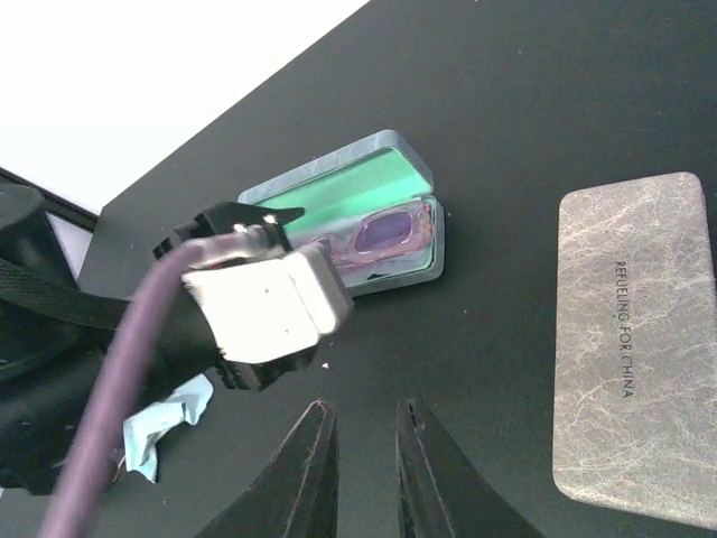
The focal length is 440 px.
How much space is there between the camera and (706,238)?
0.645ft

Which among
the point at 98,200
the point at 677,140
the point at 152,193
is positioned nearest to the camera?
the point at 677,140

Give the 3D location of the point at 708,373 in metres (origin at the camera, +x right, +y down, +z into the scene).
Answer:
(0.144, 0.042, 0.176)

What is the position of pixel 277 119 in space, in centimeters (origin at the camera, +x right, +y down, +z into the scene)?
(-10.2, -20.1, 58.1)

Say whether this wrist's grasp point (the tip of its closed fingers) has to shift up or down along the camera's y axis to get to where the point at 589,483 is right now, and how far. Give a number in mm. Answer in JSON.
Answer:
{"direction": "down", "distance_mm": 57}

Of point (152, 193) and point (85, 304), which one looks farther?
point (152, 193)

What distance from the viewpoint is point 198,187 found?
2.114 feet

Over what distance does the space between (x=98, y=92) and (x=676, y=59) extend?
2.463ft

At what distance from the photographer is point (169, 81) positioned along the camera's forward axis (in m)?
0.675

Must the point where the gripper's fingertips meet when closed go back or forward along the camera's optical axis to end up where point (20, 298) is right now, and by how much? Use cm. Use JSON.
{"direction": "forward", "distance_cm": 6.3}

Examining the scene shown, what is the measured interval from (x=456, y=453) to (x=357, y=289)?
0.279m

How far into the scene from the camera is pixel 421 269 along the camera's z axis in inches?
12.39

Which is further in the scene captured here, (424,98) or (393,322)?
(424,98)

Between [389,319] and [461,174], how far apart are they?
129 mm

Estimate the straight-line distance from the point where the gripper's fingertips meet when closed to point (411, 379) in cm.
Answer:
21.0

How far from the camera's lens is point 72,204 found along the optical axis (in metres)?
0.904

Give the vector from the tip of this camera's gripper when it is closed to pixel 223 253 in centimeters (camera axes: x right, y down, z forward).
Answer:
(-5.7, -4.0, 8.6)

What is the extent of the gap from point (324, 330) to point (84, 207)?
921 mm

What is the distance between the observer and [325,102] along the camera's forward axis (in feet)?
1.715

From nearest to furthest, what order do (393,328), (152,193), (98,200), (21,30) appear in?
(393,328) < (21,30) < (152,193) < (98,200)

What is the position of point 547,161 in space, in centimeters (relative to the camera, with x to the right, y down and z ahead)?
(13.5, -7.6, 30.4)

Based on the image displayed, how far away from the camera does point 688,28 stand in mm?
281

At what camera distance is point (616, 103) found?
29.0cm

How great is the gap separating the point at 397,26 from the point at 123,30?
0.390 meters

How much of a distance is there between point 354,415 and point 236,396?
0.453 ft

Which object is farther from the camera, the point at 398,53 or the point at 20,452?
the point at 398,53

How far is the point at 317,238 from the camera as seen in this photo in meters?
0.381
